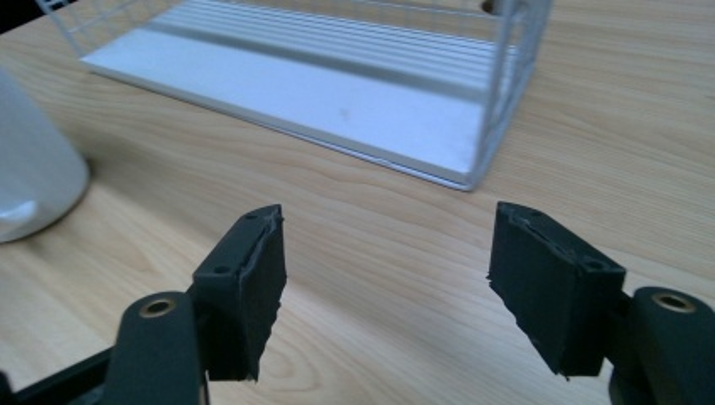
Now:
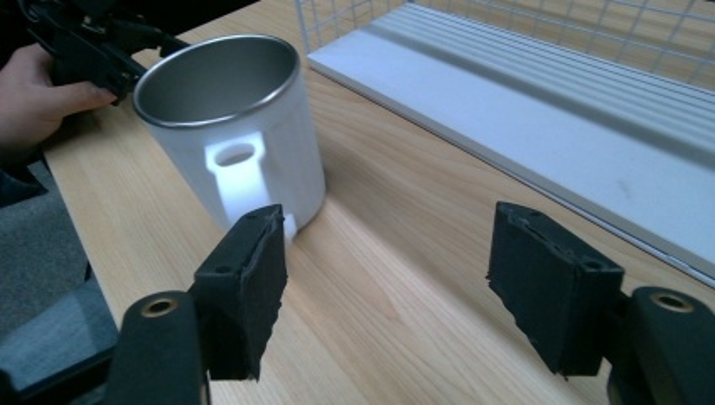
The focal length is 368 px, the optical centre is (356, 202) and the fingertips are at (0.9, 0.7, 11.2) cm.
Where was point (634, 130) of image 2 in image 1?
[361, 69]
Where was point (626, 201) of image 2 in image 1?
[345, 124]
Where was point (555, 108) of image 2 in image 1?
[303, 64]
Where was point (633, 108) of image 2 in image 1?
[362, 53]
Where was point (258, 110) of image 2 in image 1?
out of view
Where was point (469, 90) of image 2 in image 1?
[234, 63]
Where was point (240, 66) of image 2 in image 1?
out of view
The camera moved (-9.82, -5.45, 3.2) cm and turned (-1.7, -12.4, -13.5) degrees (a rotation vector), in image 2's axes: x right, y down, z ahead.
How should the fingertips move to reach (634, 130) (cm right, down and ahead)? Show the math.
In image 1: (361, 69)
Lens distortion: small
Corrected for the turn = (361, 69) rotated by (1.7, 12.4, 13.5) degrees = (476, 66)
Shift in x = 476 - 634 = -158 px
Pixels from centre = 476 - 356 = 120 px
Depth = (focal length * move right - pixels from centre * move ahead) / shift = (368 * (-9.82) - 120 * 3.2) / (-158) = (-3613.76 - 384) / (-158) = -3997.76 / (-158) = 25.3 cm
Right of the camera ≈ 19.3 cm
Down from the camera ≈ -5.0 cm
Offset = (right, down, depth) - fingertips = (19.3, -5.0, 25.3) - (0.9, 0.7, 11.2) = (18.4, -5.7, 14.1) cm
Between the fingers? no
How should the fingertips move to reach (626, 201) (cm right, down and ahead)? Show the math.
In image 1: (345, 124)
Lens distortion: small
Corrected for the turn = (345, 124) rotated by (1.7, 12.4, 13.5) degrees = (446, 120)
Shift in x = 446 - 626 = -180 px
Pixels from centre = 446 - 356 = 90 px
Depth = (focal length * move right - pixels from centre * move ahead) / shift = (368 * (-9.82) - 90 * 3.2) / (-180) = (-3613.76 - 288) / (-180) = -3901.76 / (-180) = 21.7 cm
Right of the camera ≈ 16.1 cm
Down from the camera ≈ 0.0 cm
Offset = (right, down, depth) - fingertips = (16.1, 0.0, 21.7) - (0.9, 0.7, 11.2) = (15.2, -0.7, 10.5) cm
Between the fingers? no
